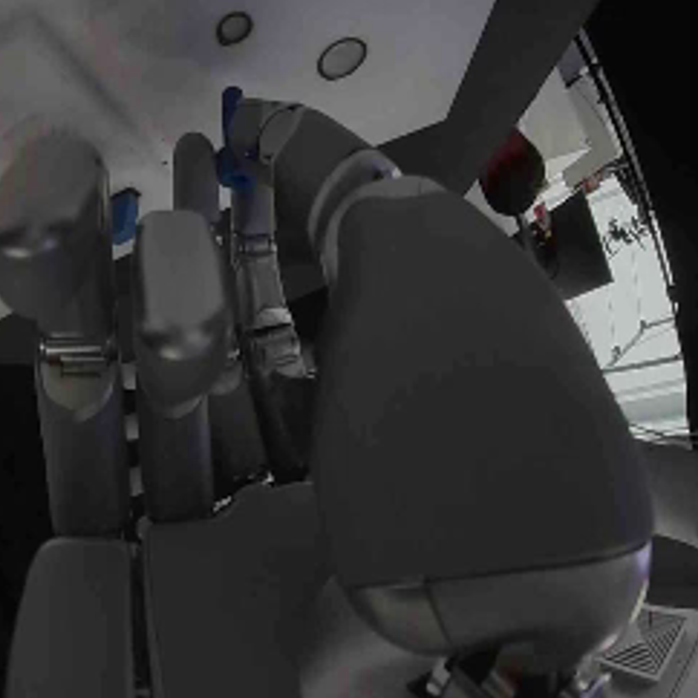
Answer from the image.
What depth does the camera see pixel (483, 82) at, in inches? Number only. 8.5
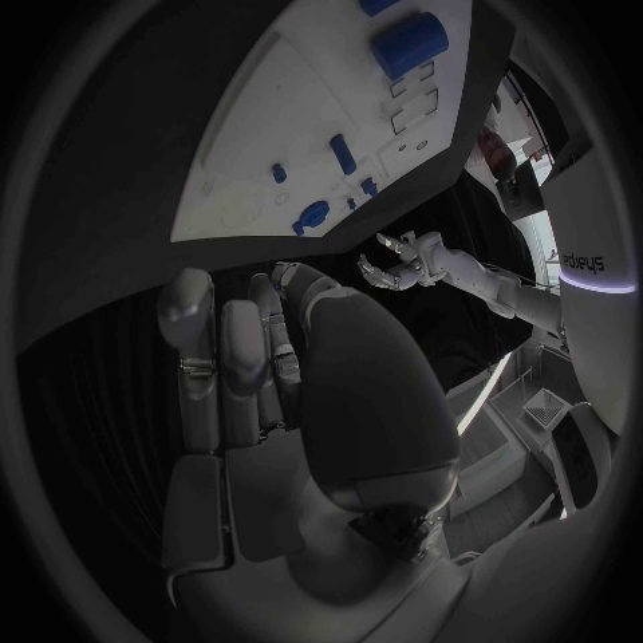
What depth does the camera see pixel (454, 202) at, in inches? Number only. 40.1
